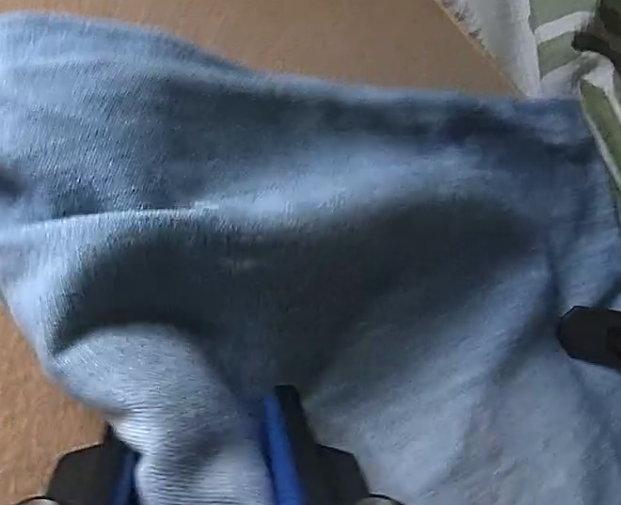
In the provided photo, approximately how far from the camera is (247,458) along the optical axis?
104 mm

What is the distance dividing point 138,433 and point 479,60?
1.521ft

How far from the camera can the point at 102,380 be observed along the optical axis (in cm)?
9.7

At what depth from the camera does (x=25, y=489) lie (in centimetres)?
10.2

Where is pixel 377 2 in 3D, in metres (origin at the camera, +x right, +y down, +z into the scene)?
(0.057, -0.192, 0.419)

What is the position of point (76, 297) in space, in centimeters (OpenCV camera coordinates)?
(-4.2, 0.8, 9.8)

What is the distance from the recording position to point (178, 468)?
0.096m

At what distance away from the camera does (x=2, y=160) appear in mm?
100

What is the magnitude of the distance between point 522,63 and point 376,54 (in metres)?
0.226

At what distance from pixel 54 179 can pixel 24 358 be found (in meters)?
0.045

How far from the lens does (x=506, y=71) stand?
1.669 ft

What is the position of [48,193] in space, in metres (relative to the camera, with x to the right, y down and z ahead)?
(-0.049, -0.011, 0.102)

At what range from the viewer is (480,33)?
0.513 m

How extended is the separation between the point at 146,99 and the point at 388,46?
278 millimetres

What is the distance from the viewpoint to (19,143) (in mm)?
101

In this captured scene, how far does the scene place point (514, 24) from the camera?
491mm

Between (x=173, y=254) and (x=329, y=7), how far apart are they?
29.4 centimetres
